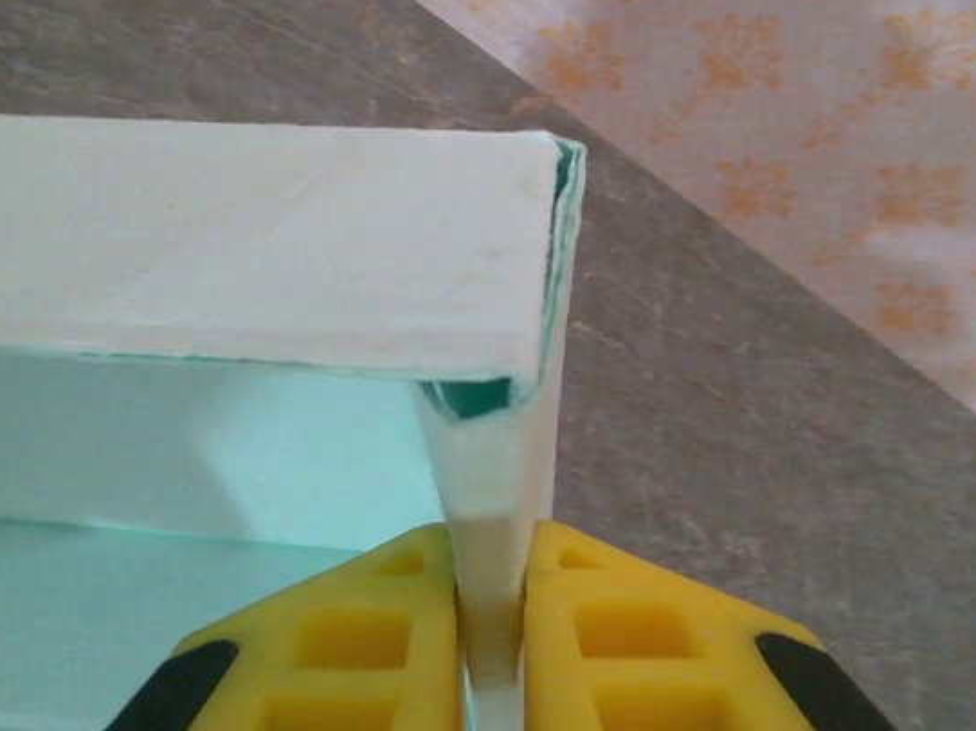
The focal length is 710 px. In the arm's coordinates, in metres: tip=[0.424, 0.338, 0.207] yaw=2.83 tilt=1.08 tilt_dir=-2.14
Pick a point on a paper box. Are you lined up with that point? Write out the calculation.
Paper box: pixel (198, 344)
Going straight down, the gripper lands at: (246, 666)
Offset right in the image ≈ -0.043 m
Offset up in the image ≈ 0.006 m
Image right, in the arm's axes = (cos(yaw), sin(yaw)) = (cos(2.83), sin(2.83)) = (-0.952, 0.307)
Image up, in the arm's axes = (-sin(yaw), cos(yaw)) = (-0.307, -0.952)
Move = offset right · image right + offset up · image up = -0.043 · (-0.952, 0.307) + 0.006 · (-0.307, -0.952) = (0.039, -0.019) m
Goal = tip + move = (0.424, 0.338) + (0.039, -0.019) = (0.463, 0.319) m
Length of the move = √(0.039² + (-0.019)²) = 0.043 m
Lined up (within 0.02 m)? 0.043 ≥ 0.02, so no
